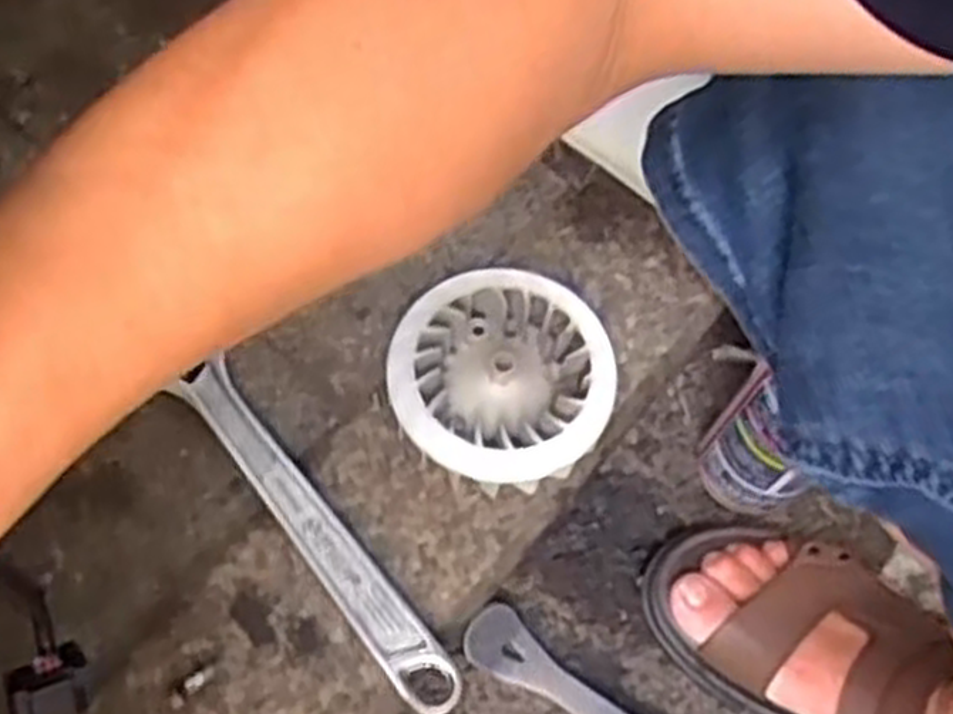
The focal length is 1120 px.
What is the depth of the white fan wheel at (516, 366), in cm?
62.2
